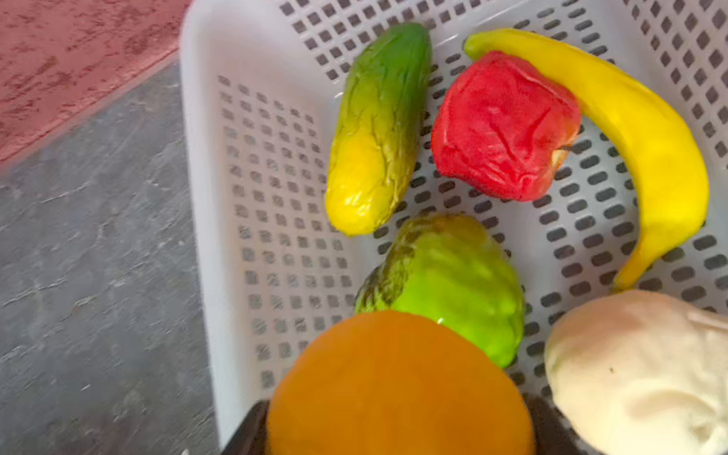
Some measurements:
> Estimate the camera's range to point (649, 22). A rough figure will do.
Approx. 24 cm
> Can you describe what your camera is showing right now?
I see a white plastic basket holding several fruit- and vegetable-like items, including a banana, with a rounded orange object close to my camera.
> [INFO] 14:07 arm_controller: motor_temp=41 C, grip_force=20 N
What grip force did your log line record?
20 N
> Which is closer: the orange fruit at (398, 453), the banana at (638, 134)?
The orange fruit
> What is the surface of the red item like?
It looks wrinkled and creased.
